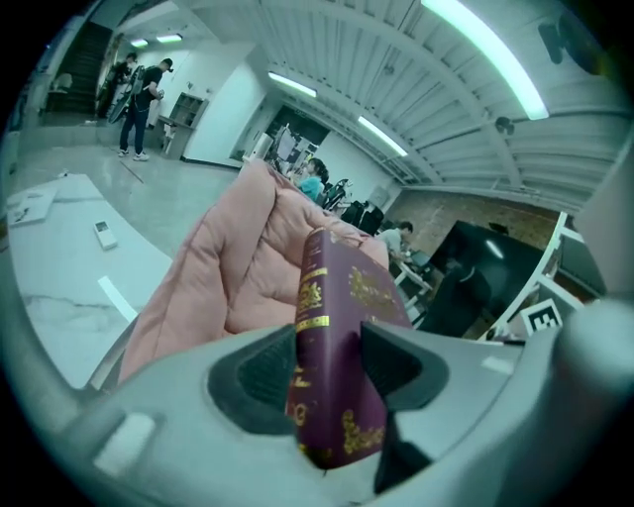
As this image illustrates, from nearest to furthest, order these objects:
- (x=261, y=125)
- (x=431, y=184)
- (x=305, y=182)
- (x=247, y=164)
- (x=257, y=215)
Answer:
1. (x=257, y=215)
2. (x=247, y=164)
3. (x=305, y=182)
4. (x=431, y=184)
5. (x=261, y=125)

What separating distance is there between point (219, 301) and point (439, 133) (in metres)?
3.266

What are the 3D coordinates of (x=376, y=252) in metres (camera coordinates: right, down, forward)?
(0.223, 0.005, 0.607)

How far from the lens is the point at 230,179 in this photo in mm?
2818

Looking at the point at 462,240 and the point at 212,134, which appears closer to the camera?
the point at 462,240

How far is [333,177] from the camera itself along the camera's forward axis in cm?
425.2

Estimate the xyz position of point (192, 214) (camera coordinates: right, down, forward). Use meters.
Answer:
(-1.402, -0.391, 1.279)

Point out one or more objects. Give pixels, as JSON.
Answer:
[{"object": "book", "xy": [342, 297]}]

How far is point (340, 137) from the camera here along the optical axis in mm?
3639

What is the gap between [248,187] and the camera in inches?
14.14

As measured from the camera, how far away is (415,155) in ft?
8.738

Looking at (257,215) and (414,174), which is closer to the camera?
(257,215)

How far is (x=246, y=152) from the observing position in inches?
154.76

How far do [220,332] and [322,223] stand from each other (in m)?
0.438

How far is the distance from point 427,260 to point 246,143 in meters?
5.589

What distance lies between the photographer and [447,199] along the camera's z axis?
2.439m

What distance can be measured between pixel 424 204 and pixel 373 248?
3.438 m

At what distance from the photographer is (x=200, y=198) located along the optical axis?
158.9cm
